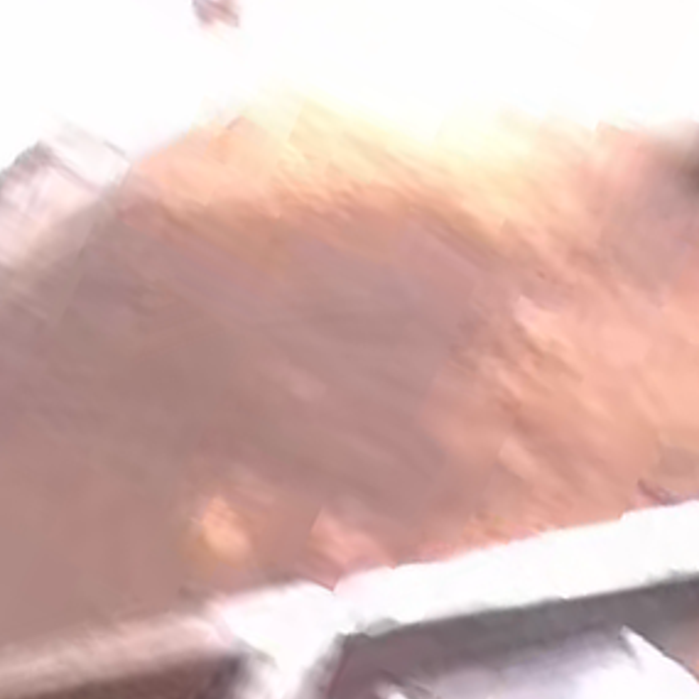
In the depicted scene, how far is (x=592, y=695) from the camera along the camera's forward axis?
5.450ft

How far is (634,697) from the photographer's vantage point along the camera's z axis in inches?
65.24

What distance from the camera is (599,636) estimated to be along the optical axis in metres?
1.657

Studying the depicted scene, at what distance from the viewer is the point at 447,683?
1.679 meters

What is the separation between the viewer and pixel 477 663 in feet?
5.481

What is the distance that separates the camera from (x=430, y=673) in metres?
1.674

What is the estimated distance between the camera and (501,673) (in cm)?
167.0

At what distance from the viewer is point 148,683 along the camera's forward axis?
4.099 ft
